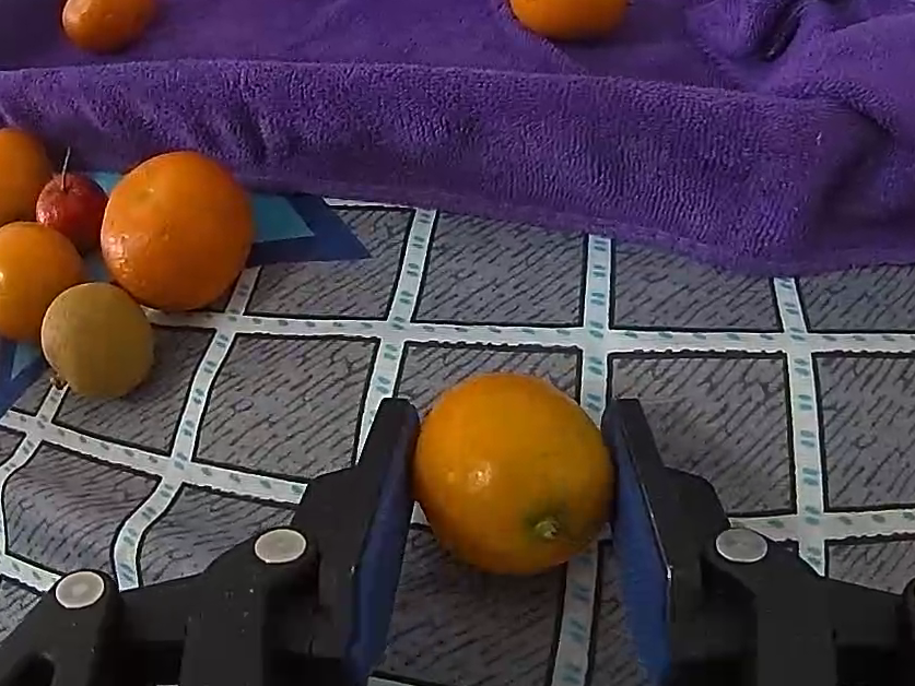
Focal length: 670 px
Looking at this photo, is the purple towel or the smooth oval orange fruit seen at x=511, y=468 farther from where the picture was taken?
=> the purple towel
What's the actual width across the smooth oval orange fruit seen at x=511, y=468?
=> 2.9 centimetres
